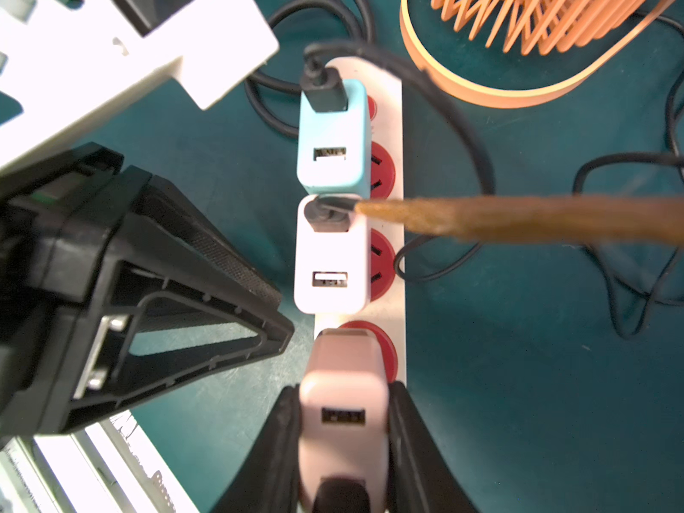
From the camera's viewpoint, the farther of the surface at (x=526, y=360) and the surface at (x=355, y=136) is the surface at (x=526, y=360).
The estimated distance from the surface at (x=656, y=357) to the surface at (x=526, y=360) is 6.9 cm.
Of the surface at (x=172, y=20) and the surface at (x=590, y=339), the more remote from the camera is the surface at (x=590, y=339).
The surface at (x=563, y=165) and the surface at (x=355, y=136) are 15.3 cm apart.
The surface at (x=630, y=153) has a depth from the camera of 18.2 cm.
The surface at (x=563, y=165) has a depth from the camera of 18.4 cm.
